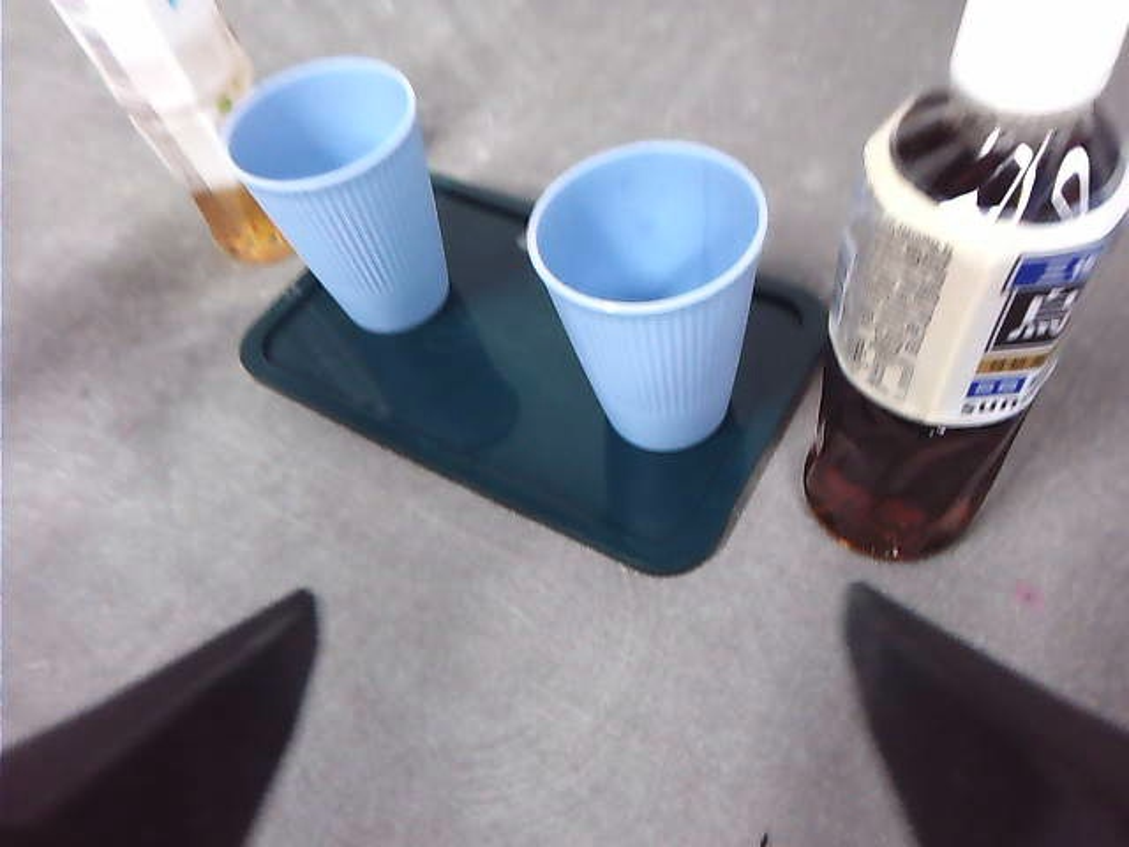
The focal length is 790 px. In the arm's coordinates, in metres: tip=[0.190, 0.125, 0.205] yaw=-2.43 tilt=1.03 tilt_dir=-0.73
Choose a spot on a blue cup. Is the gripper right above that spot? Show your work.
Blue cup: pixel (323, 140)
Spot straight below the gripper: (683, 836)
Offset right in the picture ≈ -0.138 m
Offset up in the picture ≈ 0.275 m
Picture right, in the arm's axes = (cos(yaw), sin(yaw)) = (cos(-2.43), sin(-2.43)) = (-0.757, -0.653)
Picture up, in the arm's axes = (-sin(yaw), cos(yaw)) = (0.653, -0.757)
Move = offset right · picture right + offset up · picture up = -0.138 · (-0.757, -0.653) + 0.275 · (0.653, -0.757) = (0.284, -0.118) m
Target = tip + move = (0.190, 0.125) + (0.284, -0.118) = (0.474, 0.007) m
Distance to move = √(0.284² + (-0.118)²) = 0.308 m
Lined up (within 0.02 m)? 0.308 ≥ 0.02, so no
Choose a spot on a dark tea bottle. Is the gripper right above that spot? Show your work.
Dark tea bottle: pixel (994, 194)
Spot straight below the gripper: (683, 836)
Offset right in the picture ≈ 0.088 m
Offset up in the picture ≈ 0.093 m
Picture right, in the arm's axes = (cos(yaw), sin(yaw)) = (cos(-2.43), sin(-2.43)) = (-0.757, -0.653)
Picture up, in the arm's axes = (-sin(yaw), cos(yaw)) = (0.653, -0.757)
Move = offset right · picture right + offset up · picture up = 0.088 · (-0.757, -0.653) + 0.093 · (0.653, -0.757) = (-0.006, -0.128) m
Target = tip + move = (0.190, 0.125) + (-0.006, -0.128) = (0.184, -0.003) m
Distance to move = √((-0.006)² + (-0.128)²) = 0.128 m
Lined up (within 0.02 m)? 0.128 ≥ 0.02, so no
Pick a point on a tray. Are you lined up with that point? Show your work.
Tray: pixel (480, 392)
Spot straight below the gripper: (683, 836)
Offset right in the picture ≈ -0.080 m
Offset up in the picture ≈ 0.185 m
Picture right, in the arm's axes = (cos(yaw), sin(yaw)) = (cos(-2.43), sin(-2.43)) = (-0.757, -0.653)
Picture up, in the arm's axes = (-sin(yaw), cos(yaw)) = (0.653, -0.757)
Move = offset right · picture right + offset up · picture up = -0.080 · (-0.757, -0.653) + 0.185 · (0.653, -0.757) = (0.181, -0.088) m
Target = tip + move = (0.190, 0.125) + (0.181, -0.088) = (0.371, 0.037) m
Distance to move = √(0.181² + (-0.088)²) = 0.201 m
Lined up (within 0.02 m)? 0.201 ≥ 0.02, so no
